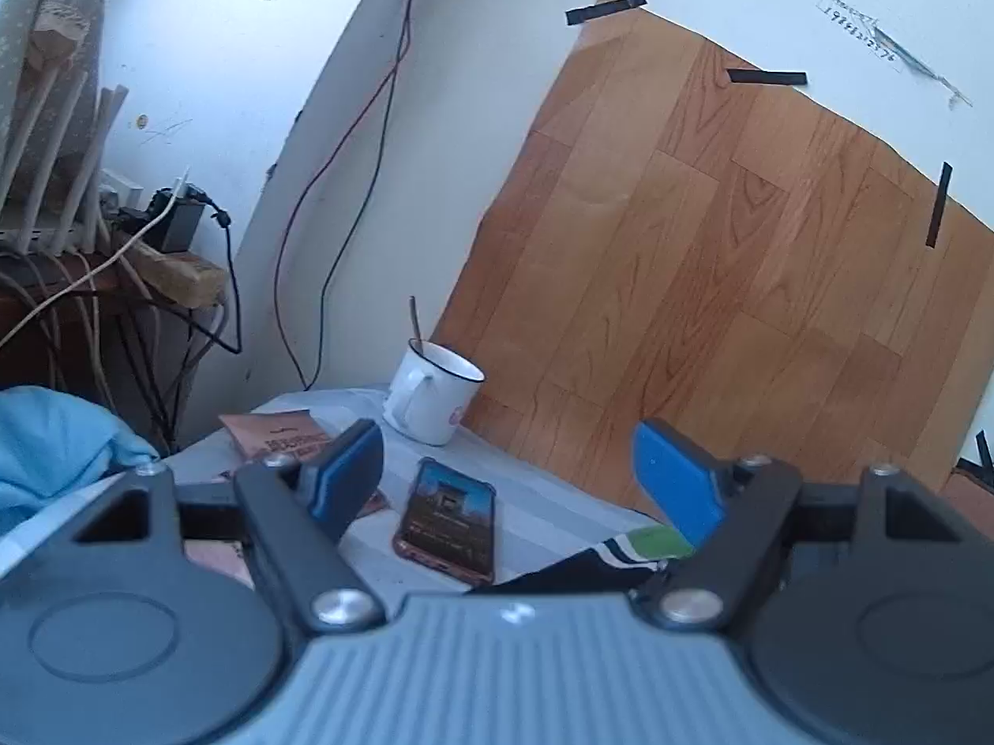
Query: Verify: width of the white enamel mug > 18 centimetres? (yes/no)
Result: No.
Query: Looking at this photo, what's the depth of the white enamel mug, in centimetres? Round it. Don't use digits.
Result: Fifty-nine centimetres.
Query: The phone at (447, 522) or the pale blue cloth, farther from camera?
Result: The phone.
